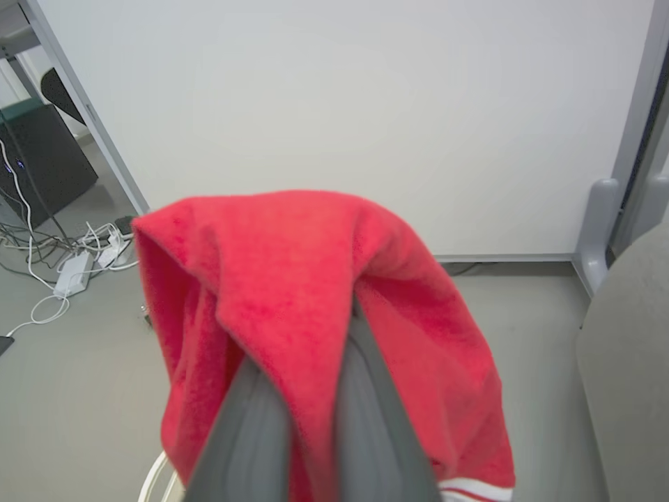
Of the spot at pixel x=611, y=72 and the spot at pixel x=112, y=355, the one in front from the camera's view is the spot at pixel x=611, y=72.
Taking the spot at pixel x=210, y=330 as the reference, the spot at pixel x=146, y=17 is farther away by 473 millimeters.
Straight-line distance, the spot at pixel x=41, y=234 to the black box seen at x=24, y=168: 327 millimeters.
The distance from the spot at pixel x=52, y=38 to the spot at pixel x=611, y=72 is 947 millimeters.
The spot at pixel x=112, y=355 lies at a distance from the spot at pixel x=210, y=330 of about 913 millimeters.
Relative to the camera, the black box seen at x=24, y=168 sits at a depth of 1456 millimeters.
